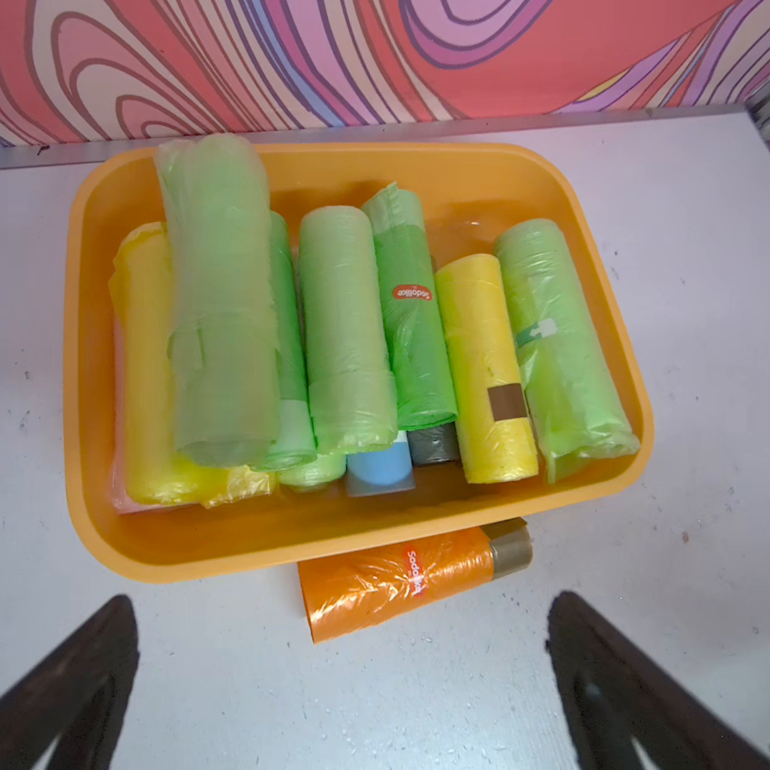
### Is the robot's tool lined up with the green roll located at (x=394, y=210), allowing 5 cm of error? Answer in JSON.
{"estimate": false}

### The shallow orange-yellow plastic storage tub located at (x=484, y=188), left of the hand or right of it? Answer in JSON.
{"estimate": "right"}

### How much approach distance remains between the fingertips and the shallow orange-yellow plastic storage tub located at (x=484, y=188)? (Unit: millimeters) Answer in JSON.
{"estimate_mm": 318}

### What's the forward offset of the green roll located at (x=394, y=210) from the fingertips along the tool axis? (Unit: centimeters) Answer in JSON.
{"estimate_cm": 23.2}

